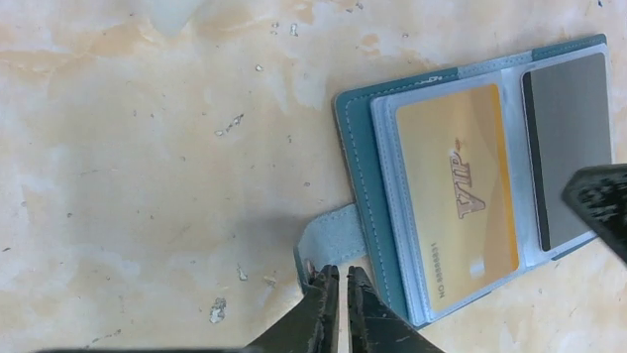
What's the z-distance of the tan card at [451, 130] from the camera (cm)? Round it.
Roughly 17 cm from the viewpoint.
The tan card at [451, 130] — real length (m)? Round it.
Best guess, 0.08 m.
